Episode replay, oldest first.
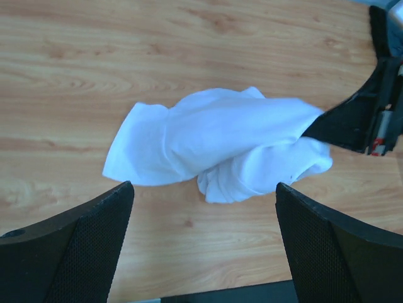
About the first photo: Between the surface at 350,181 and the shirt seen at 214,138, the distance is 407 mm.
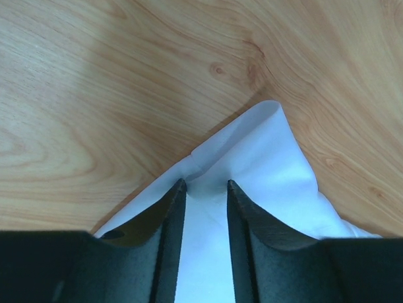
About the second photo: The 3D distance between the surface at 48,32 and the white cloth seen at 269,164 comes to 132 mm.
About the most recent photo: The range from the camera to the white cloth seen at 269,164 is 162 mm.
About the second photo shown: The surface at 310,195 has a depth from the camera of 189 mm.
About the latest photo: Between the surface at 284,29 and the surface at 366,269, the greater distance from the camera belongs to the surface at 284,29.
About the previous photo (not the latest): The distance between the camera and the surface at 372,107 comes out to 257 mm.
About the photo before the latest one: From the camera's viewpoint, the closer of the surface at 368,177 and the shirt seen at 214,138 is the shirt seen at 214,138.
